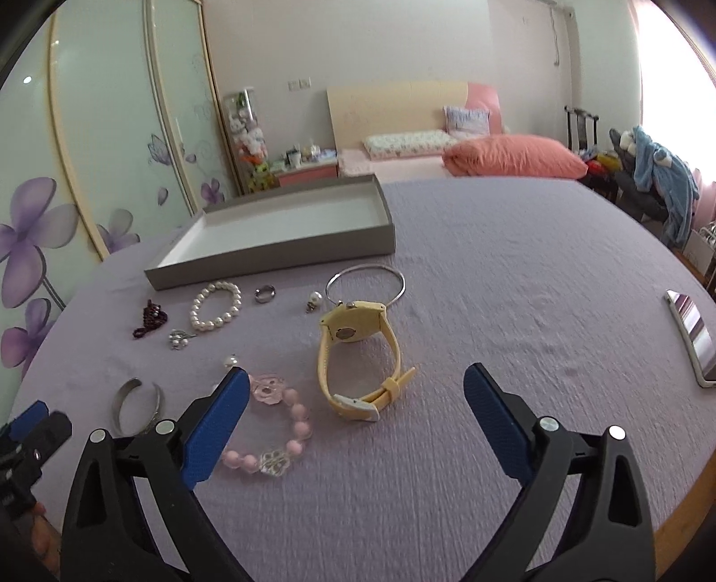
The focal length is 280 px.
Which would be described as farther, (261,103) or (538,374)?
(261,103)

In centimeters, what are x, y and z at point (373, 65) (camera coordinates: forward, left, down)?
(165.3, -13.4, -178.9)

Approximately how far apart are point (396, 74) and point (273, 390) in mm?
2404

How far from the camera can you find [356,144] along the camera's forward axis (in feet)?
6.559

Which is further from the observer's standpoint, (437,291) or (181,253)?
(181,253)

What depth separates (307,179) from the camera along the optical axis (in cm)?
189.1

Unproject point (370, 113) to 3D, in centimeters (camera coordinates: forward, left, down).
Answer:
(185.5, -10.4, -139.1)

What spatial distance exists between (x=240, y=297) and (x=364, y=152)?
6.396ft

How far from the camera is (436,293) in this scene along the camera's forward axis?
0.782ft

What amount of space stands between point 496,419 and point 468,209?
1.139 feet

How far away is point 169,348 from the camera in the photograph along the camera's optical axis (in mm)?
222

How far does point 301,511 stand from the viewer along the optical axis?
11.4cm

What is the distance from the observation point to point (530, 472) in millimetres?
51

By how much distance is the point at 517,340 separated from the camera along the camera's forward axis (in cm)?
18.4

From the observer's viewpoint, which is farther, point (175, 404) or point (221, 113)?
point (221, 113)

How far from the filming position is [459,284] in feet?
0.794

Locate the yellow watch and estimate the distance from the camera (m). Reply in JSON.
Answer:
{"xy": [358, 358], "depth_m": 0.195}

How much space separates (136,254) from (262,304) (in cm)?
41.9
